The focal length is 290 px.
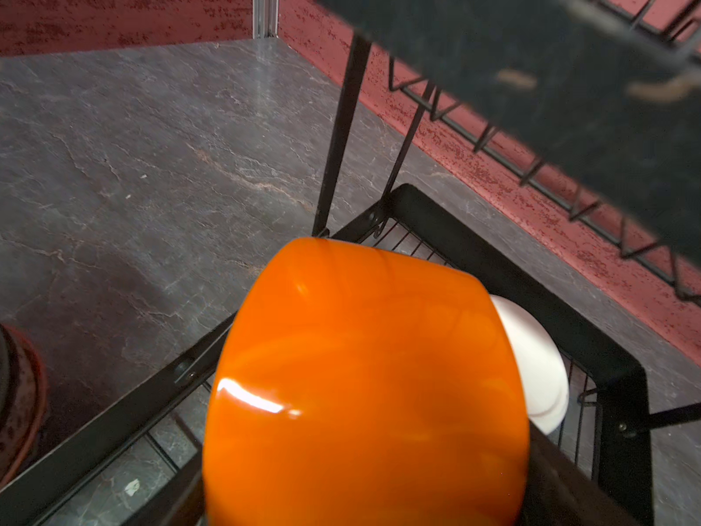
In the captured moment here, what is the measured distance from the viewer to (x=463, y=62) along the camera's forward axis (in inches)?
1.83

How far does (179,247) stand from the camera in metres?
0.285

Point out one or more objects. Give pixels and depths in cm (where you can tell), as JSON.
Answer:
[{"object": "white bowl", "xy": [534, 364], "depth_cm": 21.2}, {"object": "orange bowl", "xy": [365, 387]}]

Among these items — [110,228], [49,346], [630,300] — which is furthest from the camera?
[630,300]

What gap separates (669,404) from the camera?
319 millimetres

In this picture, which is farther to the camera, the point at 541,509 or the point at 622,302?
the point at 622,302

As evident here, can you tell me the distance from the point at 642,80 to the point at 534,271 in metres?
0.420

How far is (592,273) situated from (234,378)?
543 mm

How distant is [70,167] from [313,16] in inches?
18.16

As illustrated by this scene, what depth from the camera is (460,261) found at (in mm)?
317

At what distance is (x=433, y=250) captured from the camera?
0.330m

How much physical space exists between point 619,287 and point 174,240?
0.584 m

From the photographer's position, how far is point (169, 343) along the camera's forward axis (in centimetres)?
23.8

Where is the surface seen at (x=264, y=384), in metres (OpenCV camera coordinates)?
(-0.018, 0.025, 0.066)

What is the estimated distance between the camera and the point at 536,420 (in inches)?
7.46

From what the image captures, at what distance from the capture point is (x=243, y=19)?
0.593 metres

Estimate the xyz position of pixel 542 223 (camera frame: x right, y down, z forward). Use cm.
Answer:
(30.5, -5.9, 44.4)

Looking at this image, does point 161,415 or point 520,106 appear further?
point 161,415
